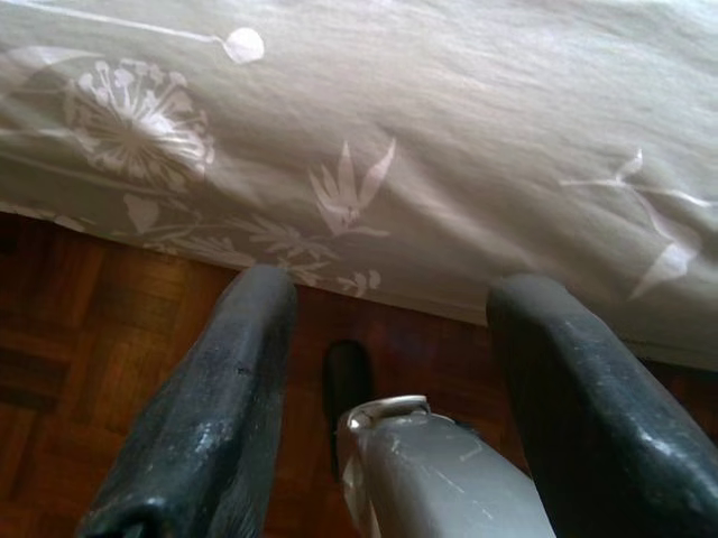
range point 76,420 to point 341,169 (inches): 24.8
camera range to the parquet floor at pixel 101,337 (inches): 26.3
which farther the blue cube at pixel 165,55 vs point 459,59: can't see any blue cube
